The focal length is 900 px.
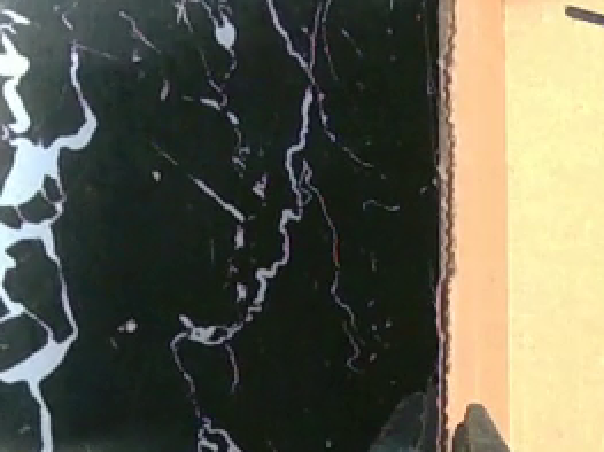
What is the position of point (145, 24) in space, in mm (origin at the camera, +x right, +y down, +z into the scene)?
(-38, -51, 243)

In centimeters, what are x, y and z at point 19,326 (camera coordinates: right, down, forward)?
(-6.6, 2.5, 22.7)

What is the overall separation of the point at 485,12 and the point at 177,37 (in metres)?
0.103

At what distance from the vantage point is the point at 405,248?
282 millimetres

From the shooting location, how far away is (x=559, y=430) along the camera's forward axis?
0.302 meters

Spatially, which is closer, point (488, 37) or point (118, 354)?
point (118, 354)

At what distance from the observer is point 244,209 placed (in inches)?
10.07

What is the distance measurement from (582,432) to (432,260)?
0.289ft

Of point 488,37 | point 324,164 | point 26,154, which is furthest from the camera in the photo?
point 488,37

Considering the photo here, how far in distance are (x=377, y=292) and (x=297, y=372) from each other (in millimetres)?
36

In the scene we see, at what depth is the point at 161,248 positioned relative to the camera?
0.244 m

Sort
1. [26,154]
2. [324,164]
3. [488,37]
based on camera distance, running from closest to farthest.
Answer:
[26,154], [324,164], [488,37]

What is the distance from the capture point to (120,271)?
0.239 meters

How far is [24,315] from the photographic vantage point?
228 millimetres

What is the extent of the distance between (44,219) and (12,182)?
1.1cm

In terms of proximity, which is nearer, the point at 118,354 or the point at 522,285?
the point at 118,354

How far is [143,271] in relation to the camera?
24.2cm

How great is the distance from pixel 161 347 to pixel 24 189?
0.170ft

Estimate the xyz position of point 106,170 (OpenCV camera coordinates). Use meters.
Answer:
(-0.047, -0.013, 0.237)

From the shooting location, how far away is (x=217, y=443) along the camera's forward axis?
0.823 feet

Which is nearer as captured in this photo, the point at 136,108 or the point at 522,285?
the point at 136,108

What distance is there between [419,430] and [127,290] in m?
0.134

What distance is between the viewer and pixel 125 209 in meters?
0.240
